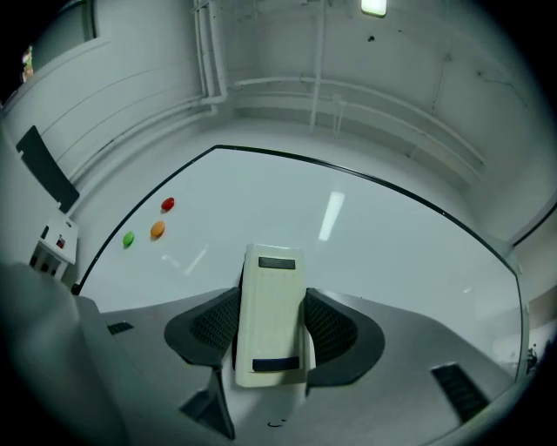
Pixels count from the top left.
[request] How much distance lies between point [270, 165] and the eraser at [269, 315], point to point in centimeters? A rough figure will do.
[reply] 26
[request] Estimate how far from the lens point [190, 177] is. In centimeters, please. A rough figure will do.
[reply] 27
[request] Work out whether point [273, 233] or the eraser at [269, 315] is the more distant one.
[reply] point [273, 233]
